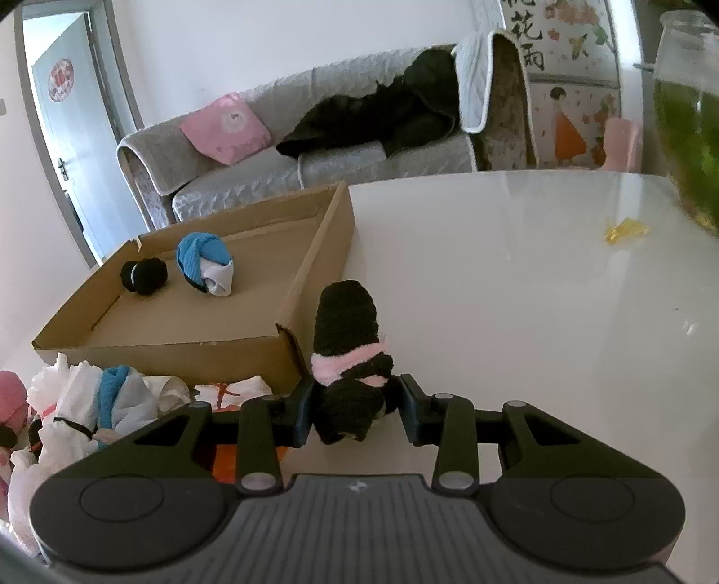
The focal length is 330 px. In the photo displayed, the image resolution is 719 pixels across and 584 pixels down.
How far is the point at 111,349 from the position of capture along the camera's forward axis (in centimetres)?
18.7

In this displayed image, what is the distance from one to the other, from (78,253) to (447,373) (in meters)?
1.735

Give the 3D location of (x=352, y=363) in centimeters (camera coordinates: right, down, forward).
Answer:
(-0.2, 2.2, 12.1)

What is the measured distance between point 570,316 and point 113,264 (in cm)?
49.0

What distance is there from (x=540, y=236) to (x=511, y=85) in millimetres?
843

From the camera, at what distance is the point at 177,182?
1215mm

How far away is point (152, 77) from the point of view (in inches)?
52.73

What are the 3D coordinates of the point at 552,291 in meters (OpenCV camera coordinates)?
(0.133, -0.008, 0.201)

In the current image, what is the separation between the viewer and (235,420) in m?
0.087

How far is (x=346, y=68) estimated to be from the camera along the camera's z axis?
1.262 meters

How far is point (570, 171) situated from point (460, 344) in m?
0.370

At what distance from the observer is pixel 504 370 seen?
164mm

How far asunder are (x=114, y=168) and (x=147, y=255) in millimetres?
1909

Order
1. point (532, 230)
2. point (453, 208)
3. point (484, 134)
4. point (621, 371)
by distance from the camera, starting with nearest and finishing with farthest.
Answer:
1. point (621, 371)
2. point (532, 230)
3. point (453, 208)
4. point (484, 134)

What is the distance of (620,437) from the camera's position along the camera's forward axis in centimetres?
11.2

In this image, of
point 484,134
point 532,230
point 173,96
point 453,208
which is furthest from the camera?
point 173,96

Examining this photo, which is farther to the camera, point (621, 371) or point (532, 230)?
point (532, 230)

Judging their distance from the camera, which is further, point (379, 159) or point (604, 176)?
point (379, 159)

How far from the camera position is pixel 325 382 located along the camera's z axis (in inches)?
4.70

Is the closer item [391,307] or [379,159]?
[391,307]

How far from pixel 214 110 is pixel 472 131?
1.174 meters

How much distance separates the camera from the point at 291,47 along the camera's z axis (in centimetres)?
128.6

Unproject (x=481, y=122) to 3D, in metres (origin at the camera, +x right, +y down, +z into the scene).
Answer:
(0.360, -0.530, 0.825)
